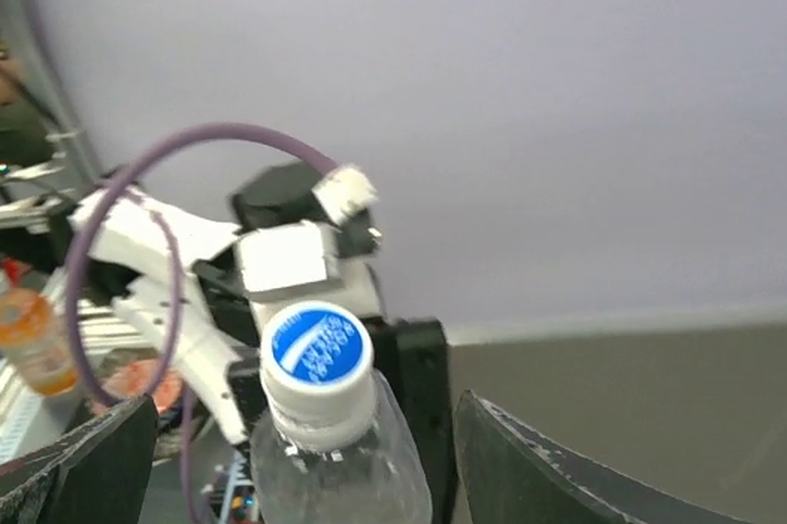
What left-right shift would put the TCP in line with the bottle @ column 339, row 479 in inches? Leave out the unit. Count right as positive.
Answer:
0.4
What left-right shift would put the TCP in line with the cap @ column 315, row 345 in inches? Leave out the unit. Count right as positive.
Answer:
0.1
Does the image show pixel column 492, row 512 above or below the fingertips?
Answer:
below
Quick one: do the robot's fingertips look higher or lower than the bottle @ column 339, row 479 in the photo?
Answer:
higher
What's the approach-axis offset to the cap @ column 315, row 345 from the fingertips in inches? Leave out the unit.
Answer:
0.5
